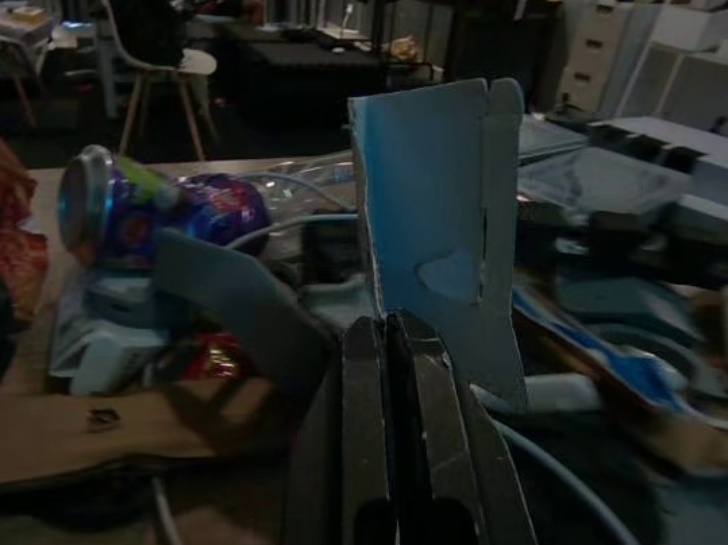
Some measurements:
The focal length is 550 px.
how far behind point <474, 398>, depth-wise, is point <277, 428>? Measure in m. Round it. 0.14 metres
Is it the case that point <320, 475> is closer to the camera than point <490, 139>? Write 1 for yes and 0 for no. 1
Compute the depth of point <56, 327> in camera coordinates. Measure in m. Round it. 0.26 metres
